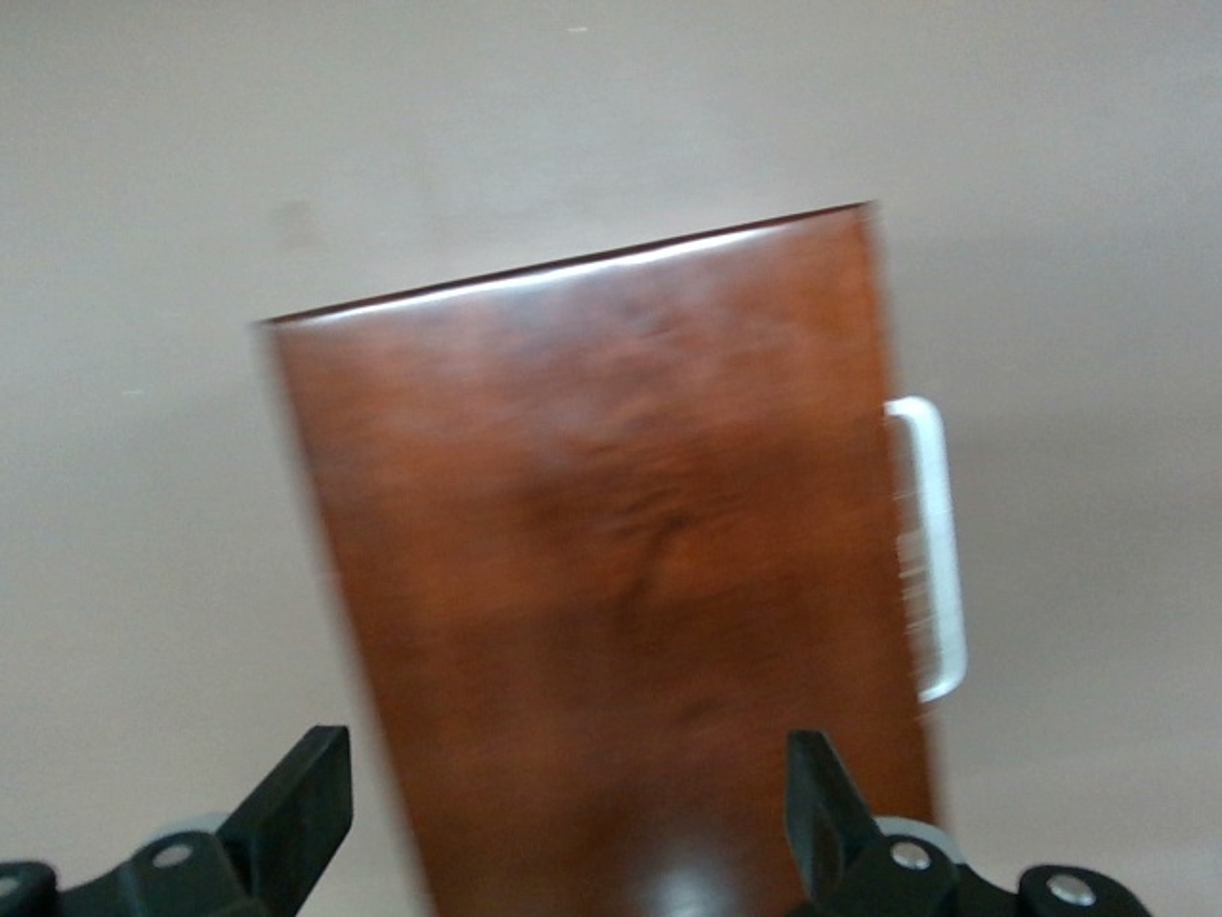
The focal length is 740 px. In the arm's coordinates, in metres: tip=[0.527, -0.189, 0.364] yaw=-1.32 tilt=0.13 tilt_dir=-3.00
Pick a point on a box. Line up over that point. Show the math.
Box: pixel (611, 575)
Spot straight below the gripper: (598, 530)
Gap right in the image ≈ 0.005 m
Gap up in the image ≈ -0.021 m
Image right, in the arm's axes = (cos(yaw), sin(yaw)) = (cos(-1.32), sin(-1.32)) = (0.248, -0.969)
Image up, in the arm's axes = (-sin(yaw), cos(yaw)) = (0.969, 0.248)
Move = gap right * image right + gap up * image up = 0.005 * (0.248, -0.969) + (-0.021) * (0.969, 0.248) = (-0.019, -0.010) m
Goal = tip + move = (0.527, -0.189) + (-0.019, -0.010) = (0.508, -0.199) m
Distance to move = sqrt((-0.019)^2 + (-0.010)^2) = 0.021 m
Lined up already (within 0.02 m)? 0.021 >= 0.02, so no
